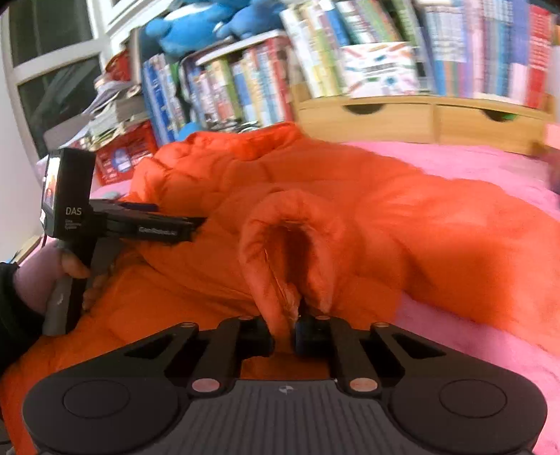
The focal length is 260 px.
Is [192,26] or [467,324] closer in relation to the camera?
[467,324]

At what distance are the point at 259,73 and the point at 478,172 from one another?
43.5cm

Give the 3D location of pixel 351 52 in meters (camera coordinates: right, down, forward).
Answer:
(0.114, -0.289, 0.364)

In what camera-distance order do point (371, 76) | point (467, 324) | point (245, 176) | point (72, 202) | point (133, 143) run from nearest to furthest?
point (467, 324), point (72, 202), point (245, 176), point (371, 76), point (133, 143)

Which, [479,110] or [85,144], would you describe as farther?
[85,144]

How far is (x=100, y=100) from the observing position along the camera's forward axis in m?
0.538

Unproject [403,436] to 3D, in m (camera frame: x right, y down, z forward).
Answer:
(0.023, 0.039, 0.035)

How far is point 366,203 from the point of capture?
0.746ft

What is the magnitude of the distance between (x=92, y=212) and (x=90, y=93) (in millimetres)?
894

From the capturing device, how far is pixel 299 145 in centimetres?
37.1

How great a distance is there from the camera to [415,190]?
0.221 metres

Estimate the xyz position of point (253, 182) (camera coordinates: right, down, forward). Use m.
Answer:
(-0.031, -0.053, 0.308)

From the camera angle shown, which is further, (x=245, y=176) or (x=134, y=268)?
(x=245, y=176)

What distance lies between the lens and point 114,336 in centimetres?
16.9

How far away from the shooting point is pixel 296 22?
0.417 m

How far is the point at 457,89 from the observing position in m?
0.335

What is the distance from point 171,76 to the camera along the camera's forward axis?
0.514 m

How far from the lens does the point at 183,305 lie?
18.1 cm

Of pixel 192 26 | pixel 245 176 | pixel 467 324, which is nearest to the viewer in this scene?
pixel 467 324

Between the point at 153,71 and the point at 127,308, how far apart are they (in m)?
0.562

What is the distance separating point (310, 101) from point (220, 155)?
0.222 meters

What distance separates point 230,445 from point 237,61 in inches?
23.87

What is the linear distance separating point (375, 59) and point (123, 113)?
22.25 inches
